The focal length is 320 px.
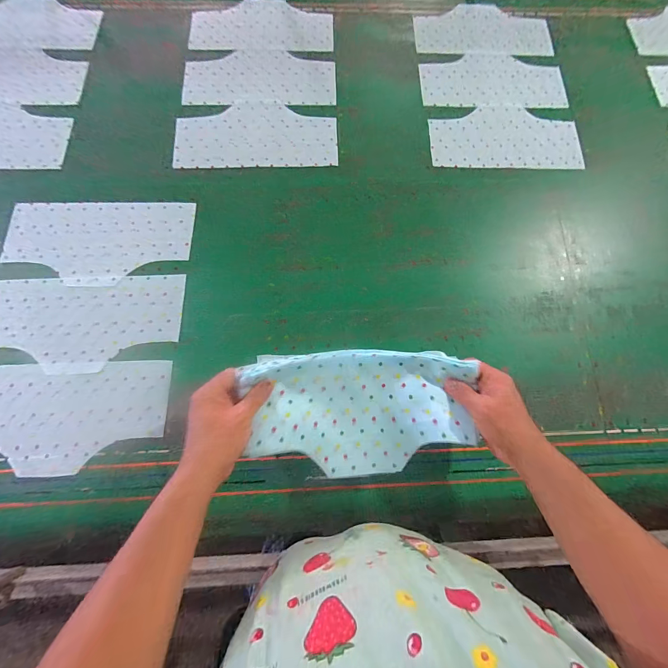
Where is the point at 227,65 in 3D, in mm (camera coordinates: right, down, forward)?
(-234, -602, 712)

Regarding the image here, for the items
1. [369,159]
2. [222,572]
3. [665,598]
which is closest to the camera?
[665,598]

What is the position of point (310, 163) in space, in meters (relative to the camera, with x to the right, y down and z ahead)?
(-0.046, -0.348, 0.645)

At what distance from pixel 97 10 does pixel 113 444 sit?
0.988 metres

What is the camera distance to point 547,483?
377 mm

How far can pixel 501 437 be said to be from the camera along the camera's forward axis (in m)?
0.395

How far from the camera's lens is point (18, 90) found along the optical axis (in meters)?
0.709

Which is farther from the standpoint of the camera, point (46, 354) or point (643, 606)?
point (46, 354)

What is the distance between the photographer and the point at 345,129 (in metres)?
0.662

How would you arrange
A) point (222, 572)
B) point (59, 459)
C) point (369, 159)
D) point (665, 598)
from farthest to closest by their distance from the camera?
point (369, 159) > point (59, 459) > point (222, 572) > point (665, 598)

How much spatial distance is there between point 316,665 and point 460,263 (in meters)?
0.561

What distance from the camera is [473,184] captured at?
632 millimetres

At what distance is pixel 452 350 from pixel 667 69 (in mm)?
919

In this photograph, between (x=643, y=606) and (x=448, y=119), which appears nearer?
(x=643, y=606)

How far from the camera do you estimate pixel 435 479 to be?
1.687 ft

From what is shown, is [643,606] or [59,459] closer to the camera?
[643,606]

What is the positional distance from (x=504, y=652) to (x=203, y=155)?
0.821 meters

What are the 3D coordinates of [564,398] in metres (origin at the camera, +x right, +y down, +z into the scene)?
(0.390, 0.108, 0.529)

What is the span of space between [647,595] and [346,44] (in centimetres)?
105.2

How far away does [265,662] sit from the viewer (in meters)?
0.277

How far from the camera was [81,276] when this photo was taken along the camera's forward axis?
596 millimetres

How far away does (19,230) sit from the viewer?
626 mm

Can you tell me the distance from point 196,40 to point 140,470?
0.908m
